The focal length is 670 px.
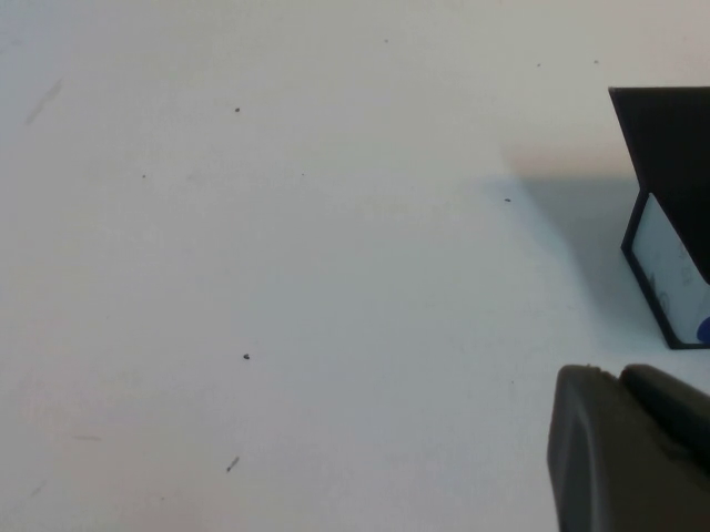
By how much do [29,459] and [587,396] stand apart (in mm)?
254

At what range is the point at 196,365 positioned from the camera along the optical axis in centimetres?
31.0

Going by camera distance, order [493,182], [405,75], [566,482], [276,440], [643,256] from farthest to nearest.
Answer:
1. [405,75]
2. [493,182]
3. [643,256]
4. [276,440]
5. [566,482]

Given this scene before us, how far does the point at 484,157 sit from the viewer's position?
16.48 inches

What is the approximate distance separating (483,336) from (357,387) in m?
0.065

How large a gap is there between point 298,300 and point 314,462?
0.303ft

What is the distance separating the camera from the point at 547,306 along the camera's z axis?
1.065 feet

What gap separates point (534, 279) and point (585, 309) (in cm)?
3.0

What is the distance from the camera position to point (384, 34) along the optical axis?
54.9 cm

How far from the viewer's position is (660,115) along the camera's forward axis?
0.317 m

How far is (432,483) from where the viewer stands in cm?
26.0

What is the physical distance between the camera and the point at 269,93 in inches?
19.30

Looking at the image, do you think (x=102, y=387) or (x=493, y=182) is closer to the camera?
(x=102, y=387)

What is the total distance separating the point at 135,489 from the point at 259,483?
0.159ft

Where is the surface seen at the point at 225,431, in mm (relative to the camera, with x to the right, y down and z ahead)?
(-53, 66, 283)

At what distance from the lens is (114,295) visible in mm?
347

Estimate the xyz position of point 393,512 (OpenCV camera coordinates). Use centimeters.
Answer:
(1.6, 8.9, 25.3)

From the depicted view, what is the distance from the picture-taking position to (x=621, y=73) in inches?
19.02

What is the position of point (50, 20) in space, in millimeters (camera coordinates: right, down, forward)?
(-267, -227, 601)

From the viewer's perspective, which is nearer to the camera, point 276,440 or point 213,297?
point 276,440

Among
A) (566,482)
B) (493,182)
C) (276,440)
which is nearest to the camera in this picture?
(566,482)

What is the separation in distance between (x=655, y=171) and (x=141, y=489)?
0.836ft

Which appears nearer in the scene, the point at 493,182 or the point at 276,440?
the point at 276,440
